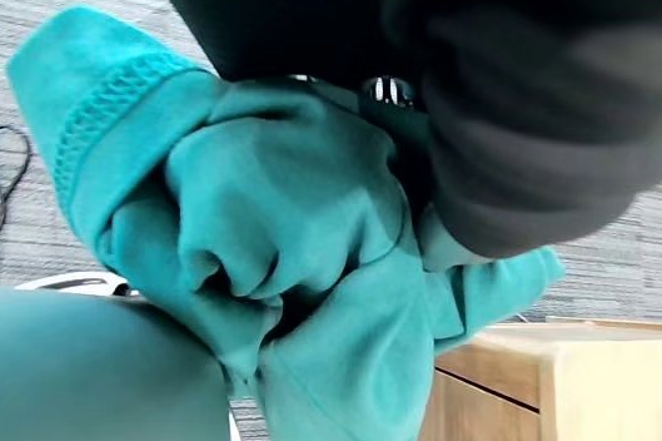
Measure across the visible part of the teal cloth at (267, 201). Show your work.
Physical size ≈ 12.3 cm
Endpoints: (71, 9), (432, 364)
Apparent size = √((432 - 71)² + (364 - 9)²) = 506 px
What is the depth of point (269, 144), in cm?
7.5
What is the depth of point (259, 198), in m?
0.073
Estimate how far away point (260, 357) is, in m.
0.091
